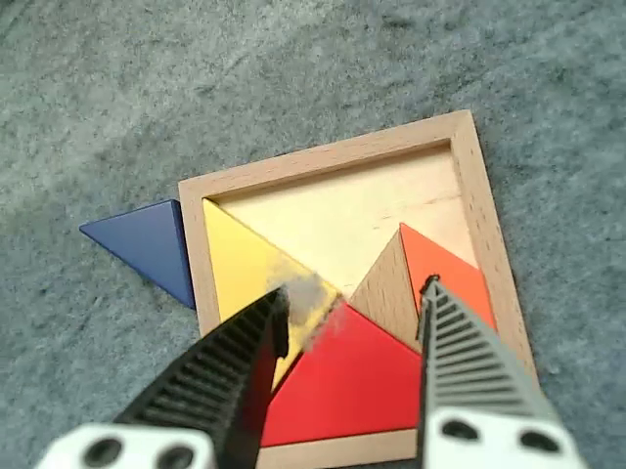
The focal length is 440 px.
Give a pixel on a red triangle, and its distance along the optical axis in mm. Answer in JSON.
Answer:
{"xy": [342, 381], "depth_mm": 162}

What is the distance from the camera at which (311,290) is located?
0.553 ft

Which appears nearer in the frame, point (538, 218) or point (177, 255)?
point (538, 218)

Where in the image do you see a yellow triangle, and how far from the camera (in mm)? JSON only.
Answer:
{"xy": [240, 269], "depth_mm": 175}

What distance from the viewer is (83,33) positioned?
0.718 feet

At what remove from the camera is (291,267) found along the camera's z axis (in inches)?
6.73

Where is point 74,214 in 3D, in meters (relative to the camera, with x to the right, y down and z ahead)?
(-0.111, -0.009, 0.208)

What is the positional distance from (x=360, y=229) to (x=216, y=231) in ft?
0.191

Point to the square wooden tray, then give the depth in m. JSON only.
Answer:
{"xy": [323, 156], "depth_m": 0.175}

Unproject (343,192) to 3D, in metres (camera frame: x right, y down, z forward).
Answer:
(0.013, -0.017, 0.179)

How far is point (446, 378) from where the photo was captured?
0.294 feet

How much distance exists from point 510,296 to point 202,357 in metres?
0.111

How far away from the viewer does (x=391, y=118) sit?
180 millimetres

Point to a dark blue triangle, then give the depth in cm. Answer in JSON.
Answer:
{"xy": [147, 239], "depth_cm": 18.8}

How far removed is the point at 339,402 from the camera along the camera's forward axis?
0.162 metres

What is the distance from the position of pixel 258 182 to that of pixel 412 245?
2.60 inches

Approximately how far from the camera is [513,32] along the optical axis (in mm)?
173

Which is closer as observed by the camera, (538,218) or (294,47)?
(538,218)

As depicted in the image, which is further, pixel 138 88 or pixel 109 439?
pixel 138 88

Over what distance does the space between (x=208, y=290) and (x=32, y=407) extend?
4.15 inches

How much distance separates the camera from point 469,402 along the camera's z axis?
8.2 centimetres
